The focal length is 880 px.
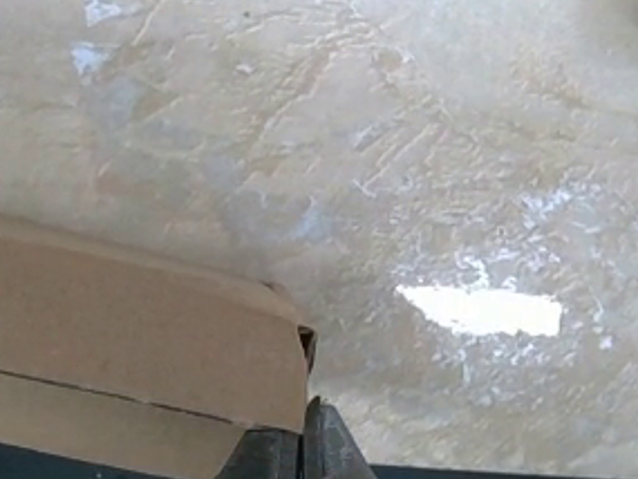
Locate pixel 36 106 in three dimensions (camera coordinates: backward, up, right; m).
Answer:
(-0.267, 0.040, -0.085)

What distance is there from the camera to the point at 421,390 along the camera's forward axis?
0.289 meters

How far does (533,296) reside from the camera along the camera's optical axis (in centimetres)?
28.5

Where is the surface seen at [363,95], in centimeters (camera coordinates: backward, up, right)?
(-27.2, 4.3, 1.3)

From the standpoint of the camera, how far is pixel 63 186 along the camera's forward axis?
27.1 centimetres

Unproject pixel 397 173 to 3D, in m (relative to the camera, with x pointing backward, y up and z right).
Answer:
(-0.276, 0.020, 0.024)

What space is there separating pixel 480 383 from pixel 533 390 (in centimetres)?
1.8

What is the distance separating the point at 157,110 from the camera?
0.883 ft

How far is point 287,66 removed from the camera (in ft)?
0.883

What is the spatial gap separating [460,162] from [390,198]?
24 mm

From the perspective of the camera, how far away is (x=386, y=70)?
271mm

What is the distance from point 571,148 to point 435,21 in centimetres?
5.8

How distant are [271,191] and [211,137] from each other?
2.4 centimetres

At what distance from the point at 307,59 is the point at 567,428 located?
0.148m

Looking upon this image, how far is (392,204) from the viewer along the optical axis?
0.912ft

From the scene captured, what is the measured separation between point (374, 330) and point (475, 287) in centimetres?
3.5

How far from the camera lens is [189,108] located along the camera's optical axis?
0.270 metres

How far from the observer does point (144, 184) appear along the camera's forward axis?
0.272 meters
